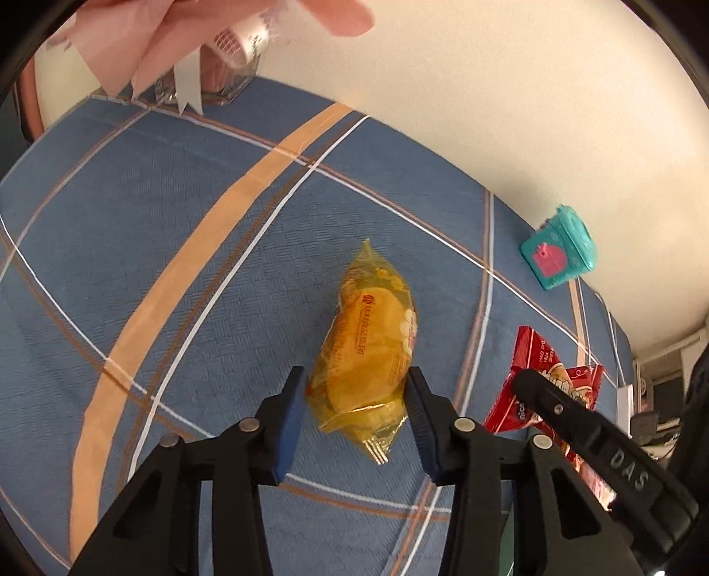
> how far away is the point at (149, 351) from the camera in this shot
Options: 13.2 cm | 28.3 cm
13.2 cm
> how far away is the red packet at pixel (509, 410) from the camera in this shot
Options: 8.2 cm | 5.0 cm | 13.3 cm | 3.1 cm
13.3 cm
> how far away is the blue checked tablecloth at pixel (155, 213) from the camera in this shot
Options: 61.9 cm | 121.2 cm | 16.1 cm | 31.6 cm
16.1 cm
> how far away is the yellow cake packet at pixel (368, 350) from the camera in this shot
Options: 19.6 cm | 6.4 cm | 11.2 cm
11.2 cm
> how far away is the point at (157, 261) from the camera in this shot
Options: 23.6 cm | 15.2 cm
15.2 cm
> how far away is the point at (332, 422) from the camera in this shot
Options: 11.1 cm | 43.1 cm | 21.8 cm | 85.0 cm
11.1 cm
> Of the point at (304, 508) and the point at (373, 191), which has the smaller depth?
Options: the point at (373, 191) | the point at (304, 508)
the point at (304, 508)
